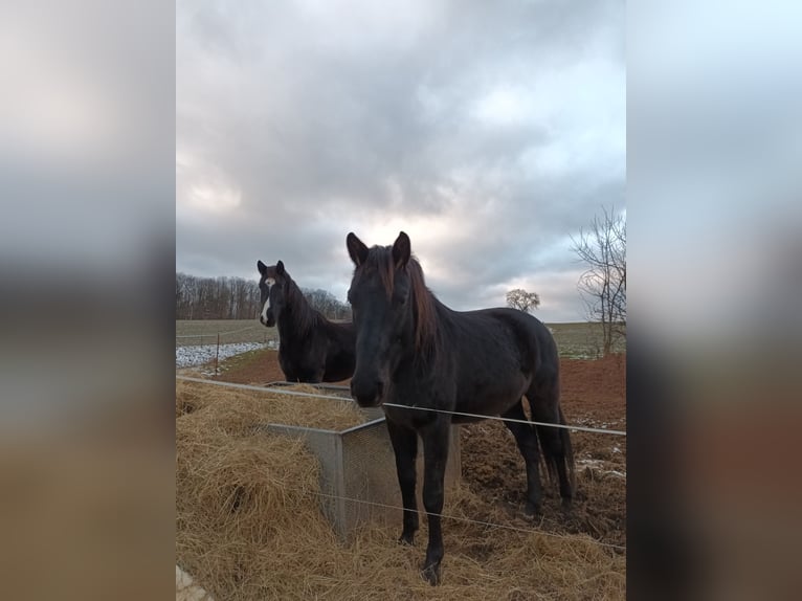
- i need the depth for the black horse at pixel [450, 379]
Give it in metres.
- The camera is 2.470 metres from the black horse at pixel [450, 379].
